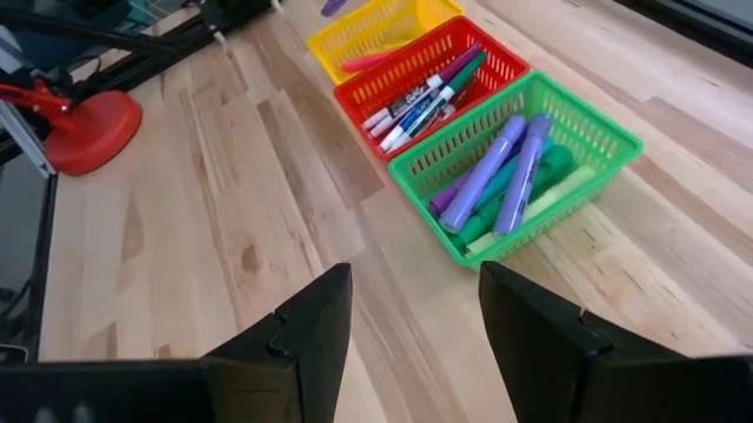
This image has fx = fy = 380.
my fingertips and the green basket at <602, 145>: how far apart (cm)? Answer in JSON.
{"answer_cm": 24.3}

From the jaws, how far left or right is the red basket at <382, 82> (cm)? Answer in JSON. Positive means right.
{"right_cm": -1.2}

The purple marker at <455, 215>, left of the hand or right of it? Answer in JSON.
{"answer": "right"}

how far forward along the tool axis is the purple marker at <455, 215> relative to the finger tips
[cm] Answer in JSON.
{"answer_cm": 17.9}

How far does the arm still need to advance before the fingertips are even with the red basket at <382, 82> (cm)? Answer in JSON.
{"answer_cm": 31.9}

